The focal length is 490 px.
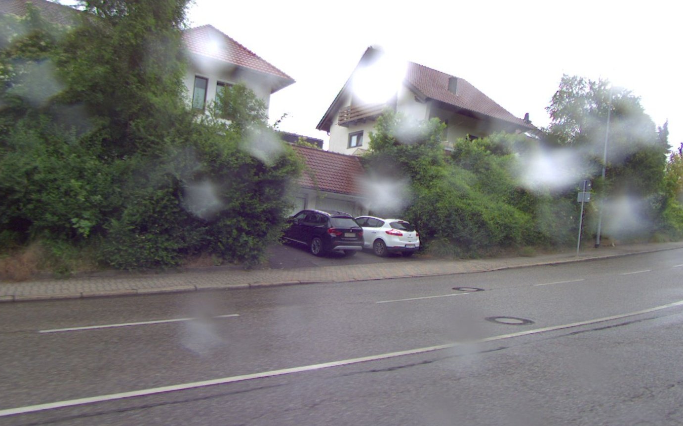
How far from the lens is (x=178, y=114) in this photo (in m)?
12.1

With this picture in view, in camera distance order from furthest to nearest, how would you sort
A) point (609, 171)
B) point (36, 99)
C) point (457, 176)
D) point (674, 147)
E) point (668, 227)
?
point (674, 147), point (668, 227), point (609, 171), point (457, 176), point (36, 99)

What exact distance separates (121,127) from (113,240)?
362cm

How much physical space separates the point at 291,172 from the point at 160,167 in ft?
12.1

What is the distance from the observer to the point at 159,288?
10.5 metres

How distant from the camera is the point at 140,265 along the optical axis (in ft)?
39.7

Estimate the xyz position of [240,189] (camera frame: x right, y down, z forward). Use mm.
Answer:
(-2821, -623, 13379)

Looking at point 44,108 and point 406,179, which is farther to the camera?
point 406,179

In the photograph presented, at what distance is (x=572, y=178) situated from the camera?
26.1 meters

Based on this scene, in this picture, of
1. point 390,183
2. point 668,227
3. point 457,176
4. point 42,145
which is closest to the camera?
point 42,145

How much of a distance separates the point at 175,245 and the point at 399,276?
6375 millimetres

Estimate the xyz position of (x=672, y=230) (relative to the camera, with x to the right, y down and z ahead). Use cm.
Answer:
(3033, 167, 4729)

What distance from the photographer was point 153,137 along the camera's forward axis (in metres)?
11.0

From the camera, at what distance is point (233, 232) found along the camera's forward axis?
44.5 ft

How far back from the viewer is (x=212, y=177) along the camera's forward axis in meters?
12.8

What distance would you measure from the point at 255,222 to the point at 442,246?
29.2ft

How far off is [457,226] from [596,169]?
13753 millimetres

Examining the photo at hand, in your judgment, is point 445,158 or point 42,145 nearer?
point 42,145

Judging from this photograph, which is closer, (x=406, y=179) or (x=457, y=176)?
(x=406, y=179)

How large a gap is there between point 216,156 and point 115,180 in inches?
105

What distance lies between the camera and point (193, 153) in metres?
12.4

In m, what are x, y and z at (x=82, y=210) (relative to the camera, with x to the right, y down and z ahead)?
(-6.21, -0.07, 11.19)

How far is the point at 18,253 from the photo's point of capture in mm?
10719
